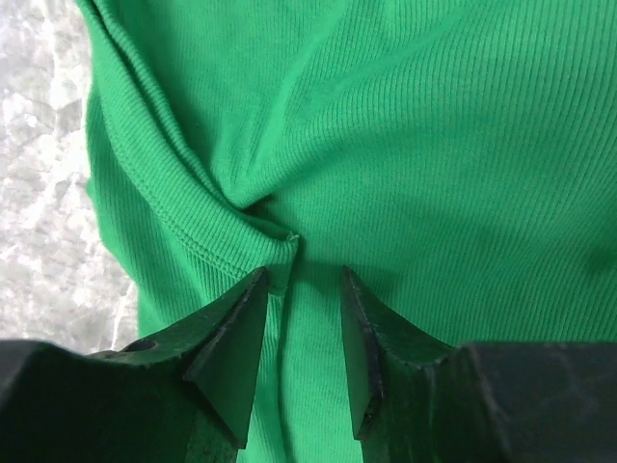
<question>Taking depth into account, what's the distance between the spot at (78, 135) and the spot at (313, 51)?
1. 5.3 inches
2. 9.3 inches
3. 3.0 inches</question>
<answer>1</answer>
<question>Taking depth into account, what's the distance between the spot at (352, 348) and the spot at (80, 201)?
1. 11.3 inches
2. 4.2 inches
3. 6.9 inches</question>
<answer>3</answer>
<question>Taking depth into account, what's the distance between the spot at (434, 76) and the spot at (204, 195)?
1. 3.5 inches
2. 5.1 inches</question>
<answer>1</answer>
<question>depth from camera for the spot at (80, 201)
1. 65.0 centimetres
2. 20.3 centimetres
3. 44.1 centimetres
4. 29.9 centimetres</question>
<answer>2</answer>
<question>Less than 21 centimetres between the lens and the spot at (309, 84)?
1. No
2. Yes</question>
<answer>2</answer>
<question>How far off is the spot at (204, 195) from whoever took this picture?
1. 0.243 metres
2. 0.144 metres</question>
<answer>2</answer>
